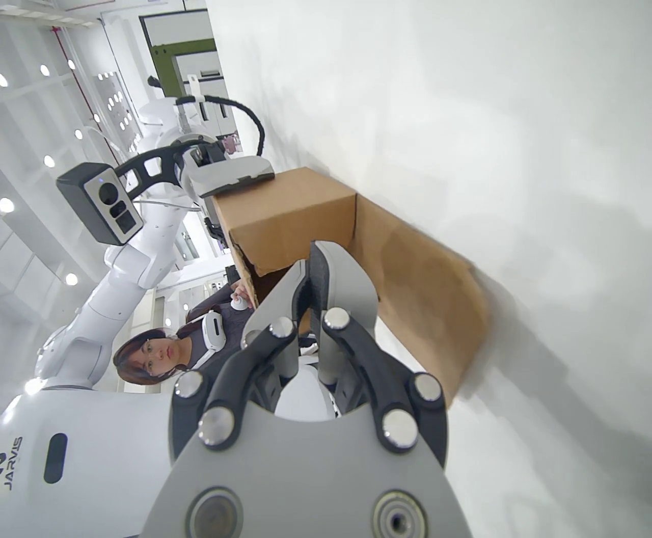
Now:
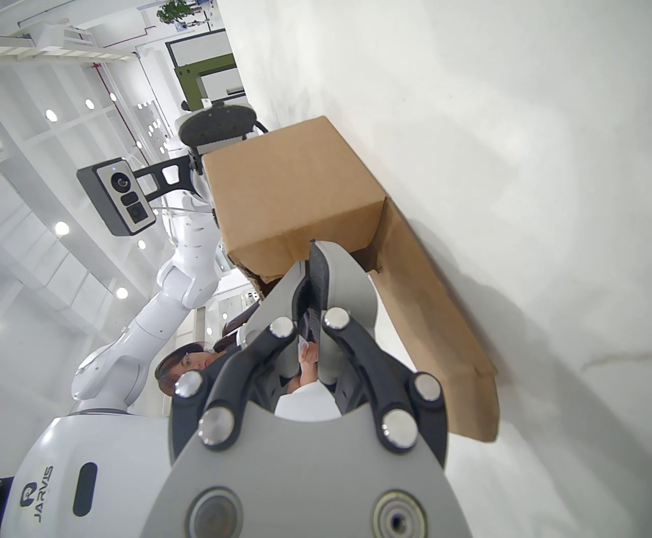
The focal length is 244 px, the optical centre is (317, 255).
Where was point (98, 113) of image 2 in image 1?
[53, 81]
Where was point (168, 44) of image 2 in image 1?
[141, 17]
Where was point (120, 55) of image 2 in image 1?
[83, 20]
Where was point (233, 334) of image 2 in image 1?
[198, 321]
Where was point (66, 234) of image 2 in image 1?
[11, 212]
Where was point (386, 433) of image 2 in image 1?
on the gripper
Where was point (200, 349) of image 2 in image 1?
[162, 335]
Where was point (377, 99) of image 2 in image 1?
[345, 115]
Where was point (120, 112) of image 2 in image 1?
[78, 82]
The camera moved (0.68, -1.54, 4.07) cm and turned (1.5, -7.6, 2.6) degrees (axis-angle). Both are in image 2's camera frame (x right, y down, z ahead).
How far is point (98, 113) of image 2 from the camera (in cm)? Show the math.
Same point in image 1: (53, 81)
Lens distortion: too large to triangulate
Depth ~ 532.3 cm
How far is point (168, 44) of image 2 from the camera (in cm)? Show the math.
Same point in image 1: (141, 17)
Lens distortion: too large to triangulate
Depth ~ 126.0 cm
